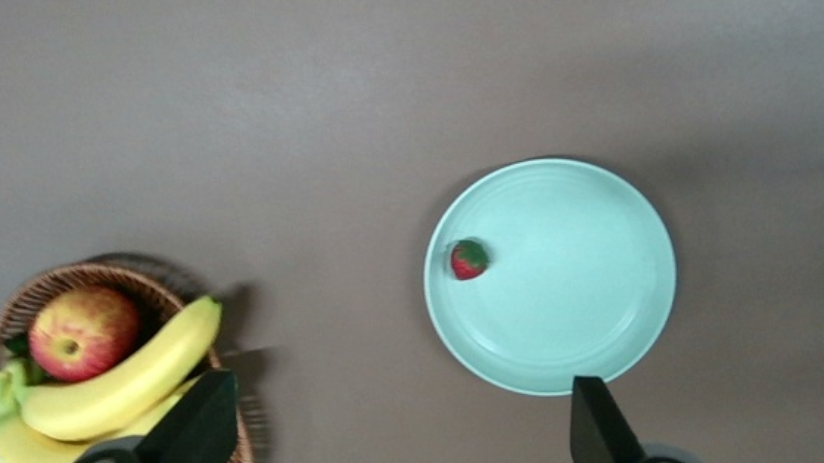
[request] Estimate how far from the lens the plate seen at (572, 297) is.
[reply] around 47.5cm
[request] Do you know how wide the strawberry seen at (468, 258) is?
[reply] around 2.8cm
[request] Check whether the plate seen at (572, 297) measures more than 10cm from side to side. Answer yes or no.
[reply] yes
